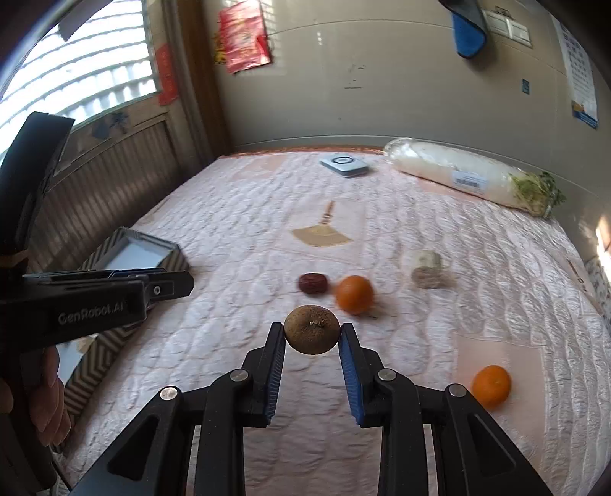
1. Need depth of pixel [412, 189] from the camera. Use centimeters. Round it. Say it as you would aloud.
thirty-three centimetres
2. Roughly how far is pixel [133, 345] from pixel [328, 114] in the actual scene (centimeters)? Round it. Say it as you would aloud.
seventy-five centimetres
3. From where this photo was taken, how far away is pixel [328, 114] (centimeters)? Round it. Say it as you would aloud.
sixty-two centimetres
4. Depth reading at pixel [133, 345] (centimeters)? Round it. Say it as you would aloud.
nineteen centimetres
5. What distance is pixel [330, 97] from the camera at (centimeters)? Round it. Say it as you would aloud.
fifty-seven centimetres
